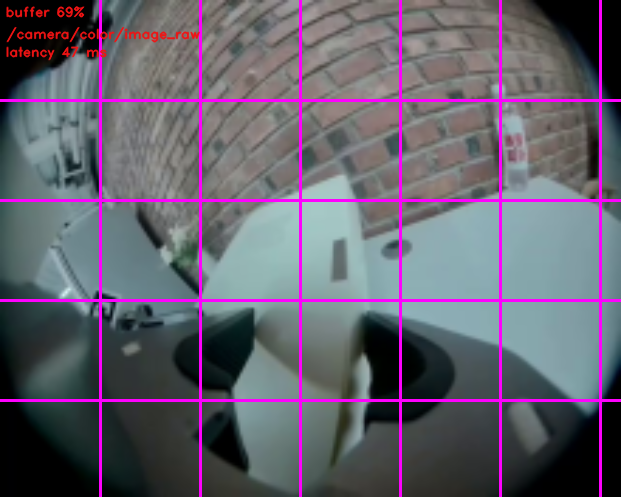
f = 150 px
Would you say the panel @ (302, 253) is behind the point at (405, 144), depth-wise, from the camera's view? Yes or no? no
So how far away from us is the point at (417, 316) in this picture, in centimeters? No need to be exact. 15
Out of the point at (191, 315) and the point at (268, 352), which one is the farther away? point at (191, 315)
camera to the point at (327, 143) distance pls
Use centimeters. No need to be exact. 27
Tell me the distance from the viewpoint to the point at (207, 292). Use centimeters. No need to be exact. 14
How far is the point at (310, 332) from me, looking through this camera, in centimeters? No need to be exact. 8
